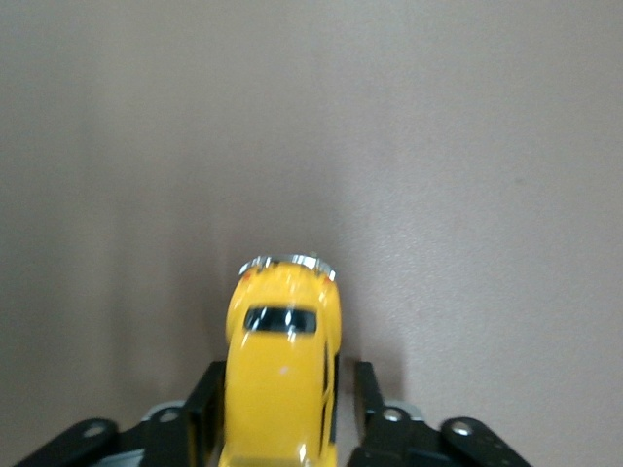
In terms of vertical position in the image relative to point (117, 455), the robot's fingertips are further up.
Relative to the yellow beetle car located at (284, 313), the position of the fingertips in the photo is lower.
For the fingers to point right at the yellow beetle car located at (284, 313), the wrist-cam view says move up.
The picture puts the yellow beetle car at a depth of 12.1 cm.
